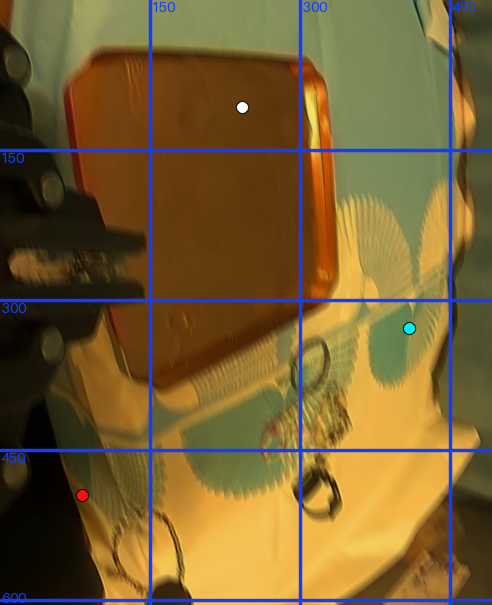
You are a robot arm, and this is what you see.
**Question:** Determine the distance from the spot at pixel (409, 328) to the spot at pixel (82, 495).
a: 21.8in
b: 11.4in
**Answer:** a

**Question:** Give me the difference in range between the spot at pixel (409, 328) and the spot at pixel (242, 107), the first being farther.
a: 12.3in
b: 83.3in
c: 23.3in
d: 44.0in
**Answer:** a

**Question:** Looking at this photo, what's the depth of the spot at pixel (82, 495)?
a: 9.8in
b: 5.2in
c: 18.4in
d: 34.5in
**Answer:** c

